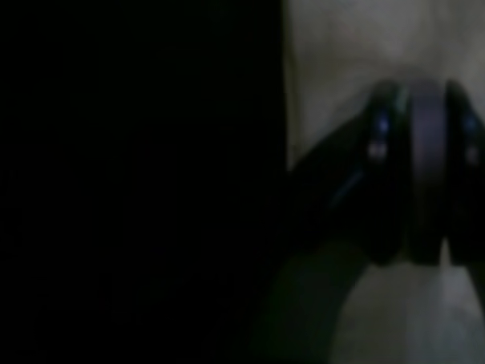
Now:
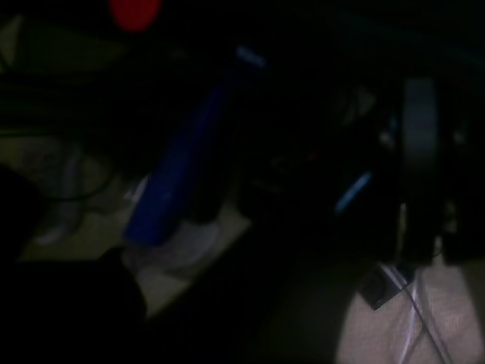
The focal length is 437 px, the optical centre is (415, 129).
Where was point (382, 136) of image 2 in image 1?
on the gripper
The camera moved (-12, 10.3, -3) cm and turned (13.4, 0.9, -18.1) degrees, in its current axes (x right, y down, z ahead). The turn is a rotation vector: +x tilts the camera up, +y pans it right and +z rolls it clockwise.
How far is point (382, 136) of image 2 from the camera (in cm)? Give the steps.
Match in image 1: it moves with the camera, so can't triangulate
Estimated depth ≈ 9.0 cm
